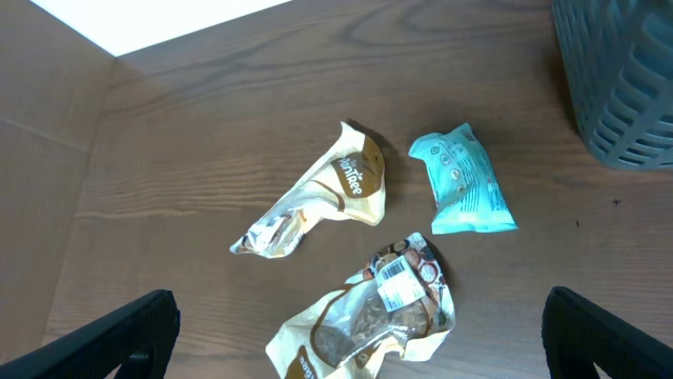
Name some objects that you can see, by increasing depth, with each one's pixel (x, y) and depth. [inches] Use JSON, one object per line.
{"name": "dark teal plastic basket", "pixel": [617, 55], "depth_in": 7.9}
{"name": "beige brown snack wrapper", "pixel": [401, 301], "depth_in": 12.9}
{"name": "teal plastic packet", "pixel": [468, 196], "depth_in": 13.0}
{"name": "beige brown snack wrapper", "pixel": [347, 181], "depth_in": 14.9}

